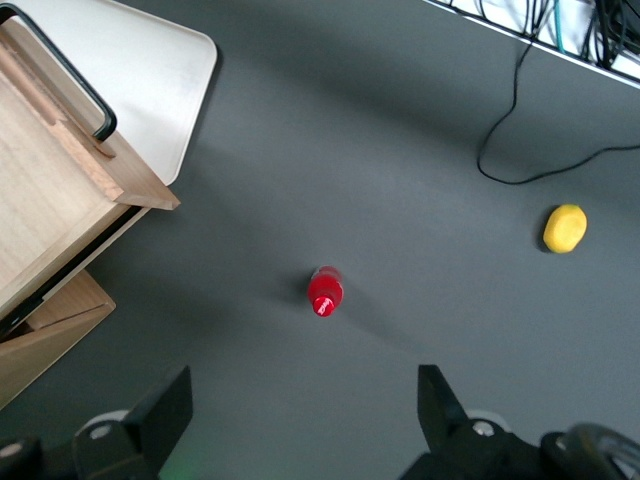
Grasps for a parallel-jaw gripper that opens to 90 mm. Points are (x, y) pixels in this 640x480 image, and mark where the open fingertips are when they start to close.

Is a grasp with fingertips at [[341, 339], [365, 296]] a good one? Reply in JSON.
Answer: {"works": false, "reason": "misses"}

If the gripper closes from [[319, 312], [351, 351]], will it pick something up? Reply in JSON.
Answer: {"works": false, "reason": "finger_hits_object"}

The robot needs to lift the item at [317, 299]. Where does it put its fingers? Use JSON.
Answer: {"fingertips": [[309, 278], [343, 318]]}

